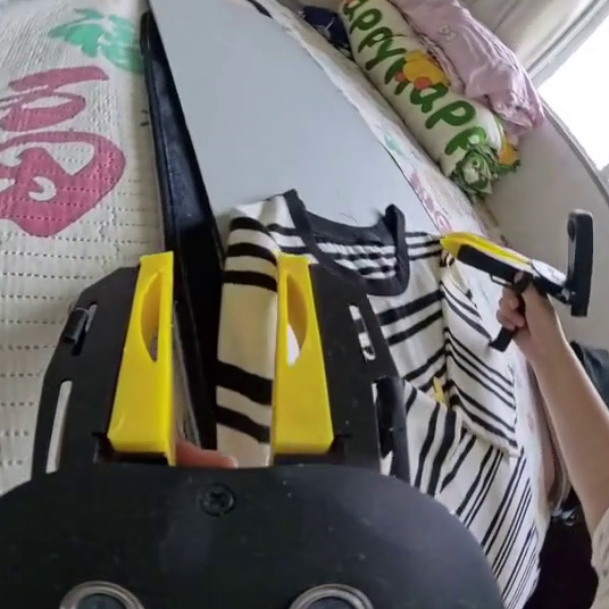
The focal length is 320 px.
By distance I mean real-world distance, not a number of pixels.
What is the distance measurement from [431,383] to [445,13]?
1737mm

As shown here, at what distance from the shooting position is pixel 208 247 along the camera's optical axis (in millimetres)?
262

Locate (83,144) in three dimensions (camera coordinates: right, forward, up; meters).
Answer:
(-0.206, 0.227, 0.149)

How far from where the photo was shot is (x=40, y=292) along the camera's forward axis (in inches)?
6.47

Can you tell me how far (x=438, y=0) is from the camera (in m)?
1.111

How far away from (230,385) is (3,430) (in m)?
0.148

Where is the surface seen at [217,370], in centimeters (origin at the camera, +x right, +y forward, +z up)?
(-5.9, 21.8, -4.8)

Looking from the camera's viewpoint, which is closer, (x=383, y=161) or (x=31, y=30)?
(x=31, y=30)

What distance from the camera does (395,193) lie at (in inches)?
24.35

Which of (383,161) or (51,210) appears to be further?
(383,161)

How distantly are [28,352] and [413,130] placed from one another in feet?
5.249

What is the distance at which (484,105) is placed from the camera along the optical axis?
1.191 m

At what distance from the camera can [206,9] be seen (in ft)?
1.856

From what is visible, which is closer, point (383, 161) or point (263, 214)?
point (263, 214)

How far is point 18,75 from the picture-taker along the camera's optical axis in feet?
0.632

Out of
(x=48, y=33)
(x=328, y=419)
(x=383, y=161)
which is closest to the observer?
(x=328, y=419)

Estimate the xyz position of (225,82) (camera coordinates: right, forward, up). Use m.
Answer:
(-0.110, 0.411, 0.347)

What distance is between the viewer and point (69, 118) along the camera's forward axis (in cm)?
22.4

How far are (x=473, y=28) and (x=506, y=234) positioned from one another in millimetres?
1148

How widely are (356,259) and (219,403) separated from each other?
24.9 centimetres

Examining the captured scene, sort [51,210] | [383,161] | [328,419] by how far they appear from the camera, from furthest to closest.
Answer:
[383,161] > [51,210] > [328,419]

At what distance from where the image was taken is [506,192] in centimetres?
171.0

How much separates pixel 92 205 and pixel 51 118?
123 millimetres
